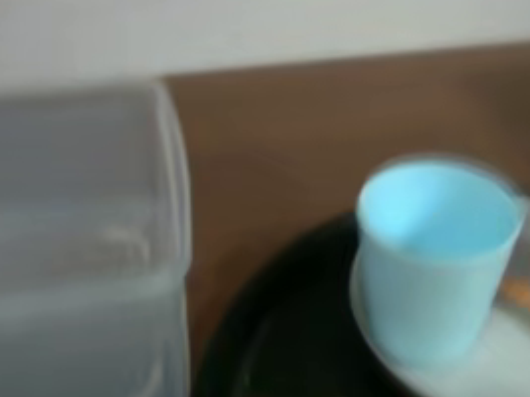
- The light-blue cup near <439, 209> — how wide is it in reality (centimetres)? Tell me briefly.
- Maybe 6.5cm.
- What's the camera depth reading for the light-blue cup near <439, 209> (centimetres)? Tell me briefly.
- 34.8cm or so.
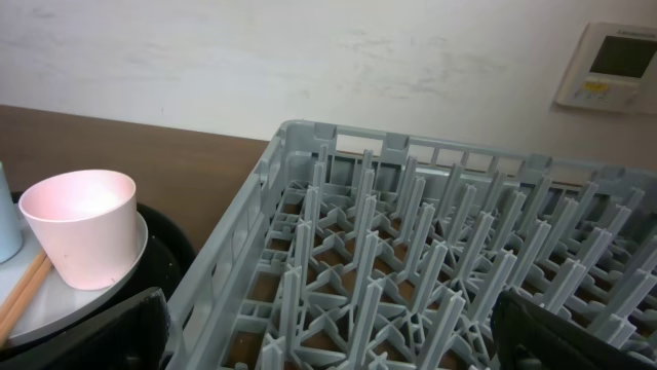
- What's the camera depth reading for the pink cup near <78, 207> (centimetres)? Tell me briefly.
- 28.7cm or so.
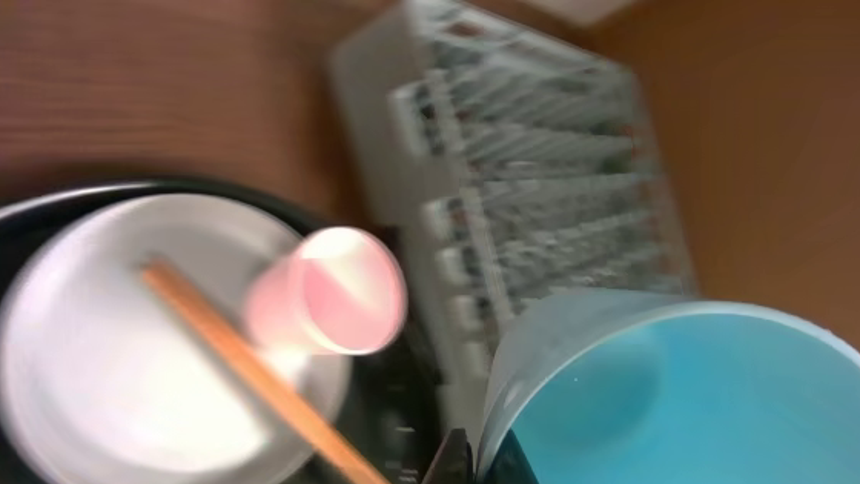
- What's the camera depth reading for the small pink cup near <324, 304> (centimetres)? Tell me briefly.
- 32.1cm or so.
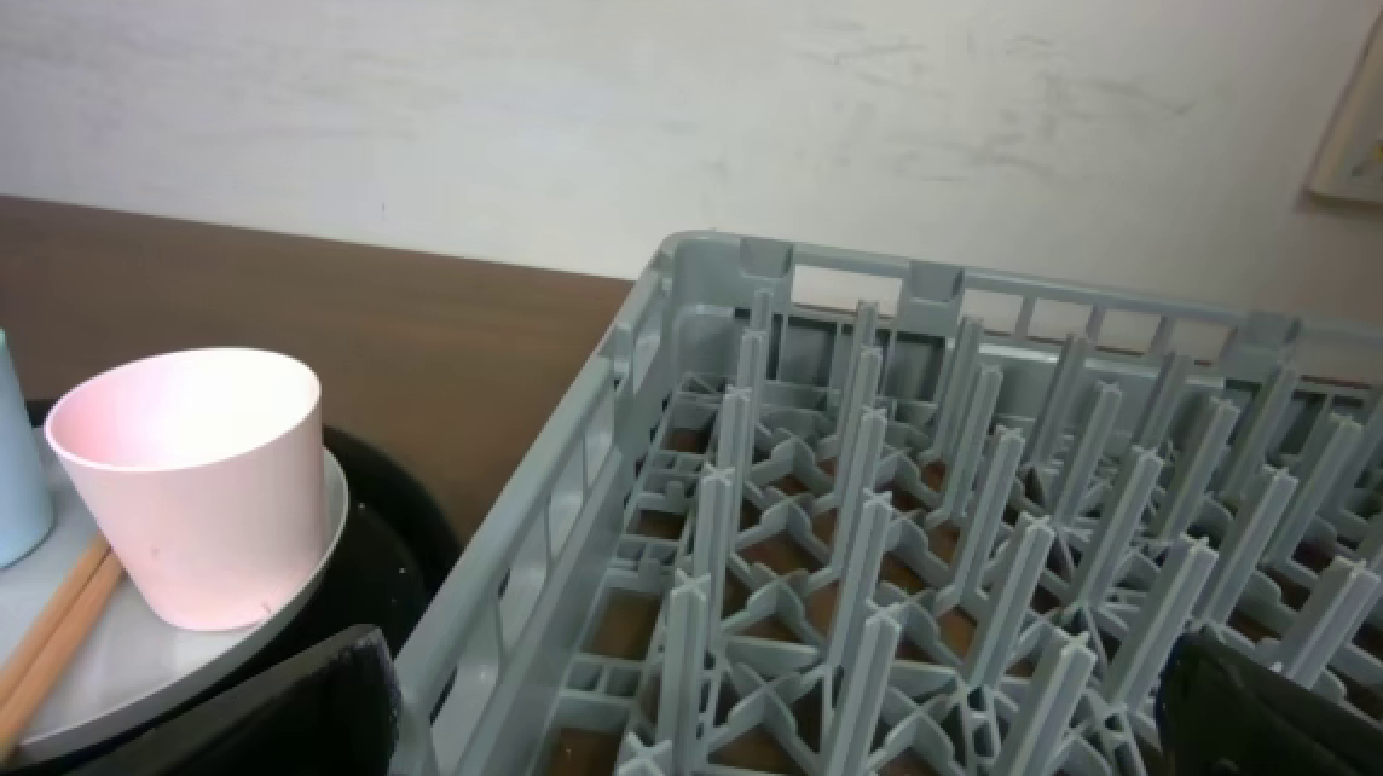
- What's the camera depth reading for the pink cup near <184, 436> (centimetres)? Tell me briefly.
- 28.7cm or so.
